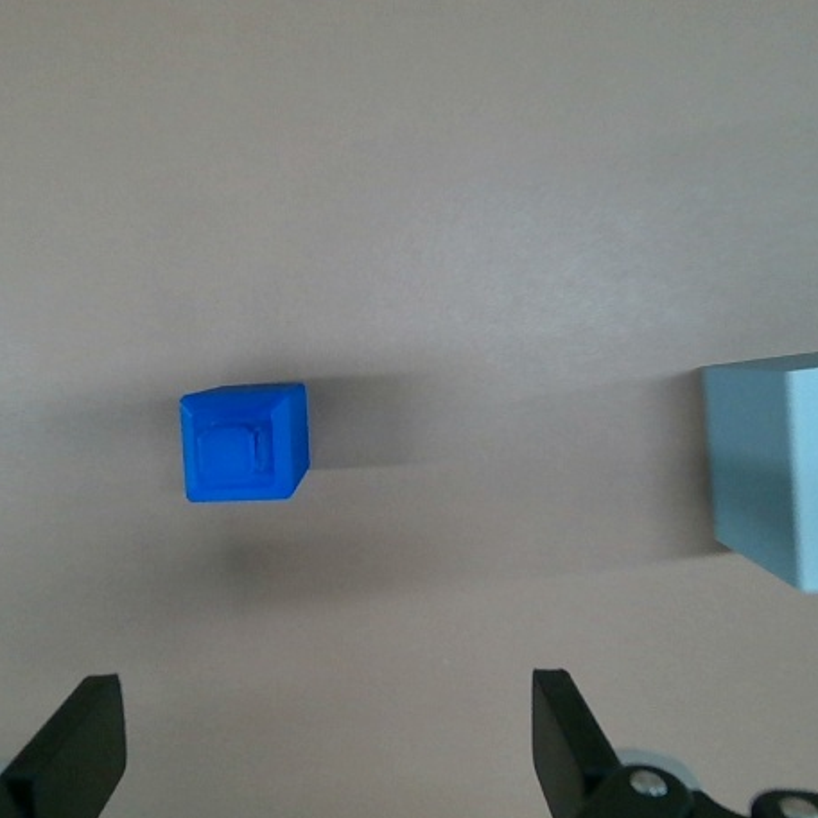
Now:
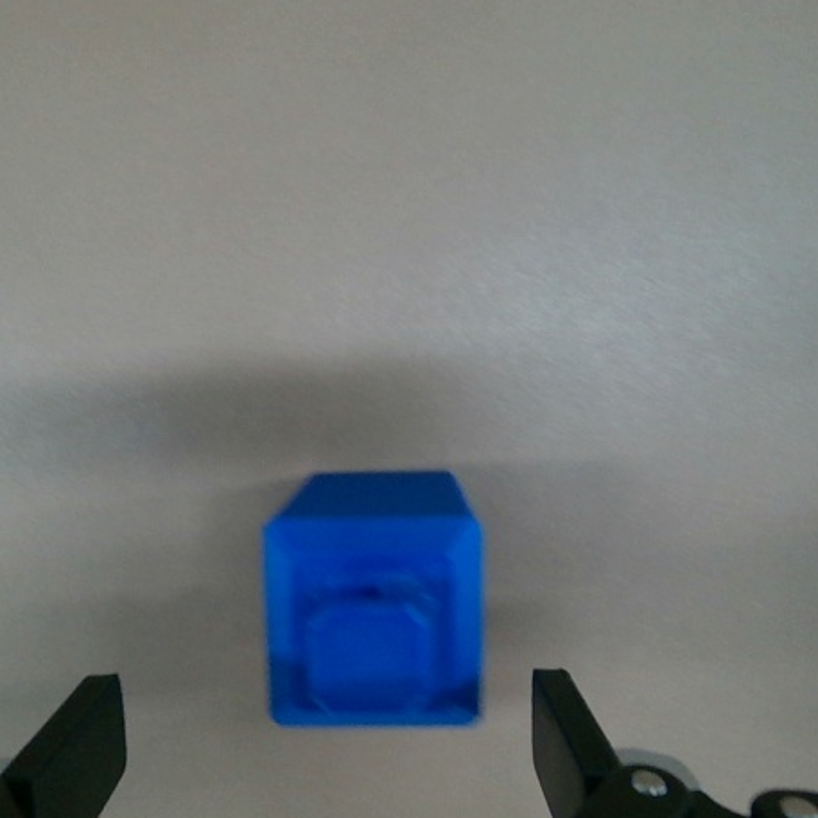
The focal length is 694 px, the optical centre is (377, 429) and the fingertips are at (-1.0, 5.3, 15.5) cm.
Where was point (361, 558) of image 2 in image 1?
[228, 412]
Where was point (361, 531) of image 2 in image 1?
[229, 399]
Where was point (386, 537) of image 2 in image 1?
[241, 401]
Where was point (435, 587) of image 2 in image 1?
[262, 424]
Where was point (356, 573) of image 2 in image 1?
[225, 418]
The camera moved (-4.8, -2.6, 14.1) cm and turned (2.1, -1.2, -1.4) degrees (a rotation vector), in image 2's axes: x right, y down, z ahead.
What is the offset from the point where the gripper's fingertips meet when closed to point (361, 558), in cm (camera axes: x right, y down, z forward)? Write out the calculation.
Same point in image 1: (228, 412)
Lens distortion: small
Without the rotation = (228, 412) rotated by (-2.1, 1.2, 1.4) degrees = (243, 434)
Disparity in y = 434 - 558 = -124 px
Pixels from centre = 434 - 429 = 5 px
Depth = (focal length * move down - pixels from centre * move ahead) / disparity = (694 * (-2.6) - 5 * 14.1) / (-124) = (-1804.4 - 70.5) / (-124) = -1874.9 / (-124) = 15.1 cm
Right of the camera = (x - centre x) * depth / focal length = (361 - 377) * 15.1 / 694 = -0.3 cm
Down from the camera = (y - centre y) * depth / focal length = (558 - 429) * 15.1 / 694 = 2.8 cm
Offset = (right, down, depth) - fingertips = (-0.3, 2.8, 15.1) - (-1.0, 5.3, 15.5) = (0.7, -2.5, -0.4) cm
Between the fingers? no
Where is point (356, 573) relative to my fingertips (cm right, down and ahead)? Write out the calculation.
Same point in image 1: (225, 418)
Lens distortion: small
Without the rotation = (225, 418) rotated by (-2.1, 1.2, 1.4) degrees = (240, 440)
Disparity in y = 440 - 573 = -133 px
Pixels from centre = 440 - 429 = 11 px
Depth = (focal length * move down - pixels from centre * move ahead) / disparity = (694 * (-2.6) - 11 * 14.1) / (-133) = (-1804.4 - 155.1) / (-133) = -1959.5 / (-133) = 14.7 cm
Right of the camera = (x - centre x) * depth / focal length = (356 - 377) * 14.7 / 694 = -0.4 cm
Down from the camera = (y - centre y) * depth / focal length = (573 - 429) * 14.7 / 694 = 3.1 cm
Offset = (right, down, depth) - fingertips = (-0.4, 3.1, 14.7) - (-1.0, 5.3, 15.5) = (0.6, -2.2, -0.8) cm
Between the fingers? no
